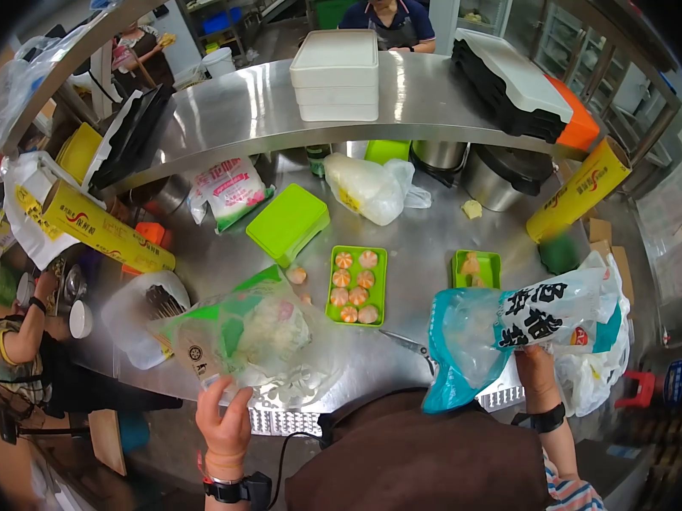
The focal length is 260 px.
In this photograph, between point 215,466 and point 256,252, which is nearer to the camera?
point 215,466

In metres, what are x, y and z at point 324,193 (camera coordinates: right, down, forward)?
(-0.046, -0.174, 0.718)

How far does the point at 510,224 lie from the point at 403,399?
0.537 metres

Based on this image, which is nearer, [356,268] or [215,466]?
[215,466]

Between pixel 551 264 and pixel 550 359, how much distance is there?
0.405 metres

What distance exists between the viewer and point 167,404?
1126mm

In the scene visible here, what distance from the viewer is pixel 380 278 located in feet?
1.834

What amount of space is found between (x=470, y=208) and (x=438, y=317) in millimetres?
368

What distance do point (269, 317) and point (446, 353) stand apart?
375mm

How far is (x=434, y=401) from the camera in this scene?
0.293m

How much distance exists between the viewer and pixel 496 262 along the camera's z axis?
536mm

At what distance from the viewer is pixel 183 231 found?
0.657m

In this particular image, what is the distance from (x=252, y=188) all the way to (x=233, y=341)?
1.181 ft

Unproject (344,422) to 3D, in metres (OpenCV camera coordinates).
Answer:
(0.007, 0.291, 0.392)

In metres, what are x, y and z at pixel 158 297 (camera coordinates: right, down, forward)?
(-0.443, 0.096, 0.521)

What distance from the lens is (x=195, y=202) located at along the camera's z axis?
2.088 ft

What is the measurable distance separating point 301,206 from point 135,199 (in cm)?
63.9

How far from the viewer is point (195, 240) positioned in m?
0.649

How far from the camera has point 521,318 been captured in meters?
0.212

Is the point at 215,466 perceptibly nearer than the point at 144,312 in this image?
Yes

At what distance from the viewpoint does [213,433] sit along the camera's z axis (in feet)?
0.796
